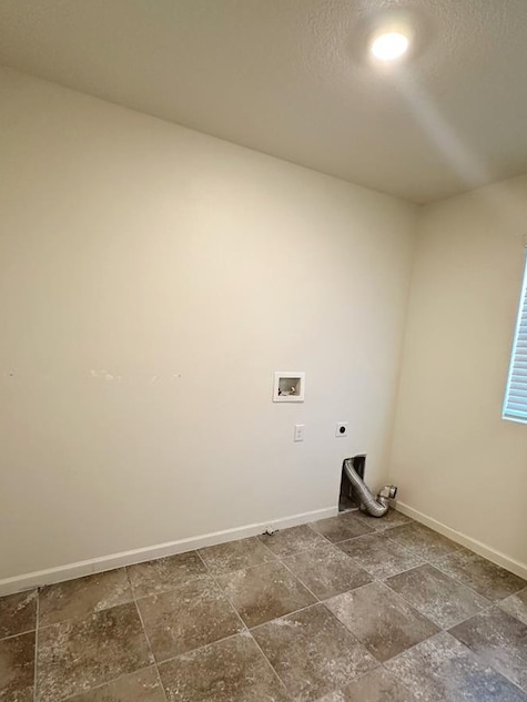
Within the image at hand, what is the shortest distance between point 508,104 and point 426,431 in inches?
81.9

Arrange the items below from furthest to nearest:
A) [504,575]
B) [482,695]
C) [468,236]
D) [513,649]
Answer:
[468,236] → [504,575] → [513,649] → [482,695]

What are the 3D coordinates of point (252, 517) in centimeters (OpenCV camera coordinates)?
(-8, 126, 240)

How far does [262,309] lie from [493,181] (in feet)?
5.92

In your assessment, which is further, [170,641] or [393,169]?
[393,169]

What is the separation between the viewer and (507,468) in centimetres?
220

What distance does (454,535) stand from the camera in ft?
8.00

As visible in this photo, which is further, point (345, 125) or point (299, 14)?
point (345, 125)

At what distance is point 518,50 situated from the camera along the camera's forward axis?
4.76 feet

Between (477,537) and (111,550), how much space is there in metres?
2.51

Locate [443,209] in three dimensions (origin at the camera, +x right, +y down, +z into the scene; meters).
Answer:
(1.40, -1.05, 2.83)

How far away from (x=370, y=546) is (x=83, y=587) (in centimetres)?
187

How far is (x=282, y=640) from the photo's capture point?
1.47m

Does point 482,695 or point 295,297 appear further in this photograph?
point 295,297

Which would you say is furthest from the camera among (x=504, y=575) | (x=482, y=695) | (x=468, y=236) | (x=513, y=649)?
(x=468, y=236)

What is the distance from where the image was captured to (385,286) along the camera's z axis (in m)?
2.88

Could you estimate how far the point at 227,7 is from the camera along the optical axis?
4.56ft

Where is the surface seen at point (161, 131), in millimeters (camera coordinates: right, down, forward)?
(-549, -1153, 2074)

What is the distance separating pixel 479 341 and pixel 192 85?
2.31 meters

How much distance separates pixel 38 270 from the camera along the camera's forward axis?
180cm

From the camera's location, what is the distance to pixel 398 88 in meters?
1.70

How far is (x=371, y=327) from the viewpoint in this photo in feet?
9.28

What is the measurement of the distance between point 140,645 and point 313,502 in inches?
62.1
